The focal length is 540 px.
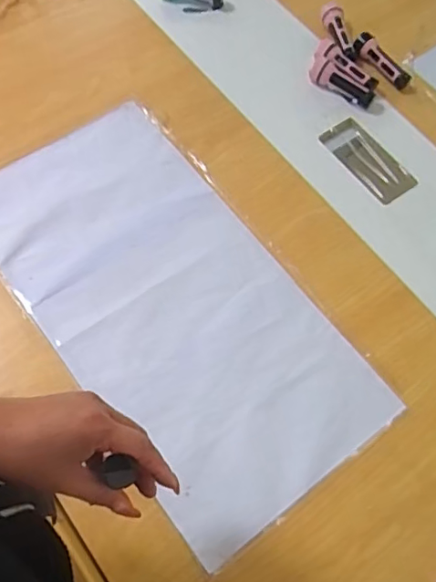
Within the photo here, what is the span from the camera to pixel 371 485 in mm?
605

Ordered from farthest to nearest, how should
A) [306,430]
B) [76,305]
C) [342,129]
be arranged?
[342,129] → [76,305] → [306,430]

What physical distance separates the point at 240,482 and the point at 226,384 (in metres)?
0.116

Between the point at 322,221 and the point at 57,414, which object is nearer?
the point at 57,414

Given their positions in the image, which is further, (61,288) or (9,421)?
(61,288)

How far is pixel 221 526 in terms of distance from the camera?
579 millimetres

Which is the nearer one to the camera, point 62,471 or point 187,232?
point 62,471

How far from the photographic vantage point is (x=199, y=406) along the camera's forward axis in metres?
0.641

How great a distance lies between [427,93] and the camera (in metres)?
0.850

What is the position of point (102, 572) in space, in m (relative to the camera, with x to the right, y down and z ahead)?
(-0.123, 0.299, 0.560)

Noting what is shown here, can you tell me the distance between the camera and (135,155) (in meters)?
0.792

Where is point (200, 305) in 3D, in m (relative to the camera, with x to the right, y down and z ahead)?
(-0.023, 0.019, 0.696)

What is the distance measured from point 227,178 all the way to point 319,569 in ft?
1.703

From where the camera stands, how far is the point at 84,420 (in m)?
0.362

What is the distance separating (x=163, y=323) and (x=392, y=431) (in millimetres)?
308

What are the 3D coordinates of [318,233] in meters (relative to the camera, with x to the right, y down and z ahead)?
(0.139, -0.079, 0.752)

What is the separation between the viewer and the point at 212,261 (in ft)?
2.385

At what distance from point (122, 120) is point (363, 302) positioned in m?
0.433

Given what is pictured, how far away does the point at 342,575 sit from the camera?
0.560 meters

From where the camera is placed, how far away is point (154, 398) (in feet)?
2.109

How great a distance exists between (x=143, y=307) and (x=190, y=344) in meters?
0.078

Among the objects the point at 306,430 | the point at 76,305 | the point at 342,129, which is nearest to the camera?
the point at 306,430

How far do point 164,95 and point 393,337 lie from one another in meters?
0.498
